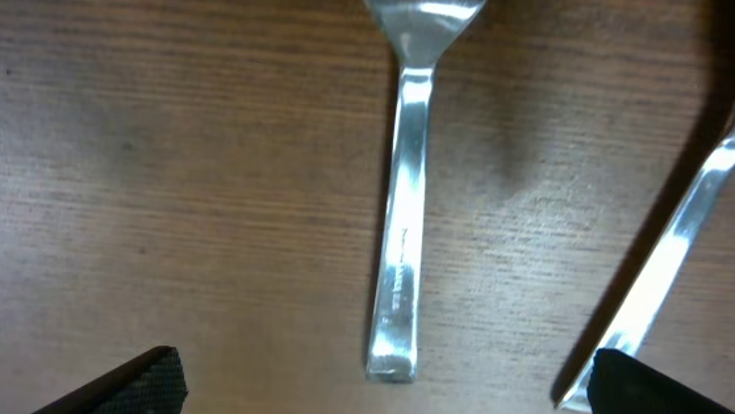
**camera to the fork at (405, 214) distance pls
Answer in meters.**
0.120

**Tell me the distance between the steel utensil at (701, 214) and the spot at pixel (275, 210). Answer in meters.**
0.118

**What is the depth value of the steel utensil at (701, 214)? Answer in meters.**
0.112

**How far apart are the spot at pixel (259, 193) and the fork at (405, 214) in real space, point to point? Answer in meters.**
0.042

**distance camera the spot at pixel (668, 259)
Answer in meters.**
0.122

